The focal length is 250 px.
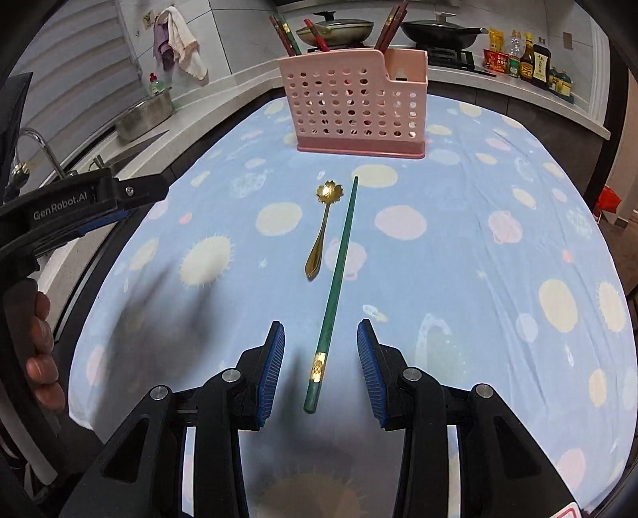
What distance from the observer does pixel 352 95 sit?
0.789 ft

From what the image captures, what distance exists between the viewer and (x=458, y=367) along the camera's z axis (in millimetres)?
135

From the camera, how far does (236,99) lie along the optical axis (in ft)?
1.72

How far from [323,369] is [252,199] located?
212 mm

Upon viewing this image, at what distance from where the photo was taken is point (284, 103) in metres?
0.49

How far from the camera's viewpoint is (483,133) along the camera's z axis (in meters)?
0.32

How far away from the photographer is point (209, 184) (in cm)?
31.7

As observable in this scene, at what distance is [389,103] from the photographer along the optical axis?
0.775 ft

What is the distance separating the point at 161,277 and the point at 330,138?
27.4cm

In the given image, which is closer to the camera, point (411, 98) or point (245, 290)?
point (245, 290)

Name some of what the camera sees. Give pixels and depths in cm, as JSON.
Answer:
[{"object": "pale blue tablecloth", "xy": [459, 247], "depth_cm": 19.0}, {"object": "pink utensil holder", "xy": [355, 108], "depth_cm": 25.4}, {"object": "gold spoon", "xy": [321, 235], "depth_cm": 22.3}, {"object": "green chopstick", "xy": [339, 271], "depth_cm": 19.6}]

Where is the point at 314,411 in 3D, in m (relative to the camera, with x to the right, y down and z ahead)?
(-0.004, 0.089, 0.135)

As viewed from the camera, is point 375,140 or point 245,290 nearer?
point 245,290

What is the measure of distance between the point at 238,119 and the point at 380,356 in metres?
0.68

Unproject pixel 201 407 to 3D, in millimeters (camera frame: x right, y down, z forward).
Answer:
(-37, 43, 61)

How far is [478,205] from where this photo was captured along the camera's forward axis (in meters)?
0.22

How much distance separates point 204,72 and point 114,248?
768 millimetres

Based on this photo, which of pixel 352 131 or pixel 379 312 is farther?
pixel 352 131
